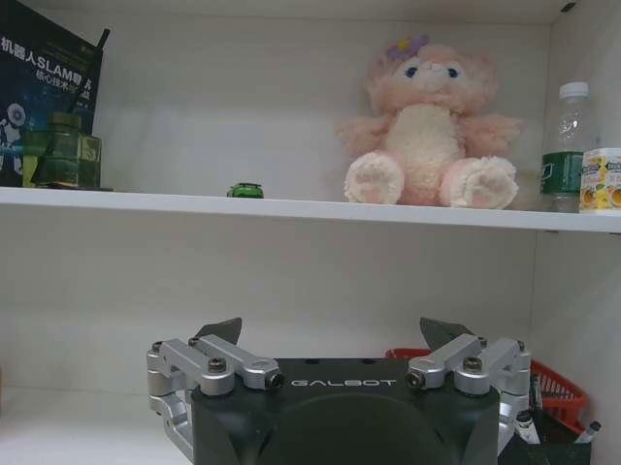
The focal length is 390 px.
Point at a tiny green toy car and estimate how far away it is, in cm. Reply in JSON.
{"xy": [245, 190], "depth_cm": 47.5}
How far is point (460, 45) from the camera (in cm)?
63.0
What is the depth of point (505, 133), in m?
0.502
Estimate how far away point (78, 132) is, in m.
0.536
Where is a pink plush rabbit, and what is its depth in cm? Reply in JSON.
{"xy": [424, 132], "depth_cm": 51.0}
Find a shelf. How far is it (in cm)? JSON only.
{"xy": [291, 208], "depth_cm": 41.3}
